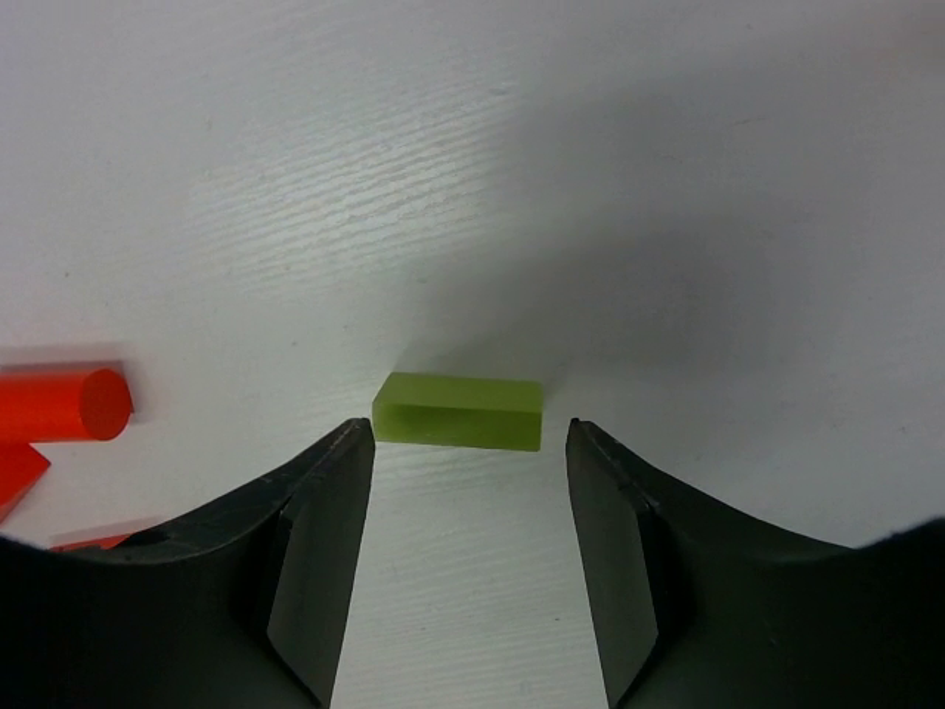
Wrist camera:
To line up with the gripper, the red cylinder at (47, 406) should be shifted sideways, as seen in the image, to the right.
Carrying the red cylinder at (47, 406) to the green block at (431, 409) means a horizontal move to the right in the frame.
